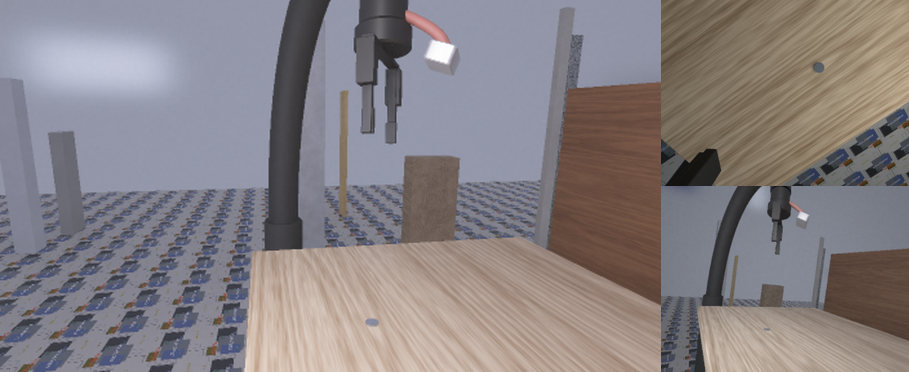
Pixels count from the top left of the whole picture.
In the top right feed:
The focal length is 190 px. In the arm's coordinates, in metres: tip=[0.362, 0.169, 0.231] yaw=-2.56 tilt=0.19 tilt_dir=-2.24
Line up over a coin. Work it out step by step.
Coin: pixel (818, 67)
Where the gripper would land: (791, 74)
Error right in the picture ≈ 0.046 m
Error up in the picture ≈ 0.010 m
Picture right, in the arm's axes = (cos(yaw), sin(yaw)) = (cos(-2.56), sin(-2.56)) = (-0.836, -0.549)
Picture up, in the arm's axes = (-sin(yaw), cos(yaw)) = (0.549, -0.836)
Move = error right × picture right + error up × picture up = 0.046 × (-0.836, -0.549) + 0.010 × (0.549, -0.836) = (-0.033, -0.034) m
New position = tip + move = (0.362, 0.169) + (-0.033, -0.034) = (0.329, 0.135) m
Distance to move = √((-0.033)² + (-0.034)²) = 0.047 m
Lined up before moving (within 0.02 m)? 0.047 ≥ 0.02, so no
